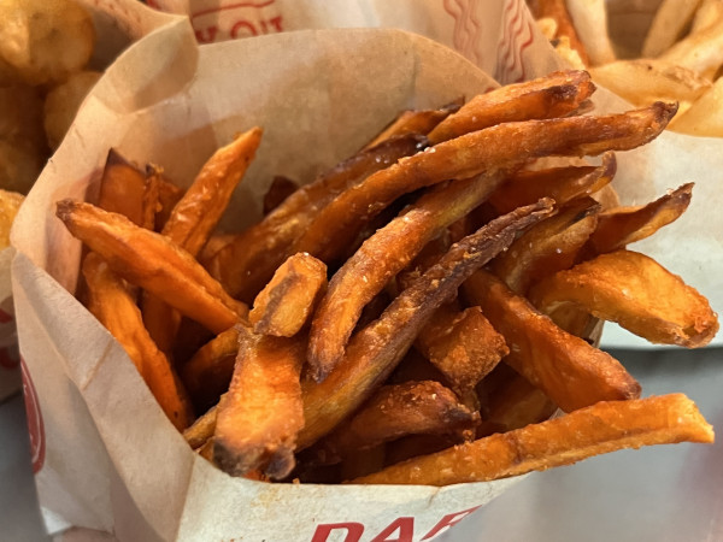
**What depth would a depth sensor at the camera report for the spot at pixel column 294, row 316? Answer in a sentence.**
I'd say 206 mm.

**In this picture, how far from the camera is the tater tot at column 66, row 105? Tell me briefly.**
Roughly 291 mm.

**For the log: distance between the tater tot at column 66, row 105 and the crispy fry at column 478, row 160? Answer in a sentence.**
That's roughly 118 mm.

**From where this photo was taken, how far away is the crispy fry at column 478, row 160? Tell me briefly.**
Looks like 233 mm.

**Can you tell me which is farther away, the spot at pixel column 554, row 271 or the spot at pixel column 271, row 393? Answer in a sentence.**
The spot at pixel column 554, row 271 is further.

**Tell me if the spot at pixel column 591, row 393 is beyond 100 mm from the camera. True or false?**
true

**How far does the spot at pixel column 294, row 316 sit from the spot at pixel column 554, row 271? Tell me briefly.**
66 mm or so.

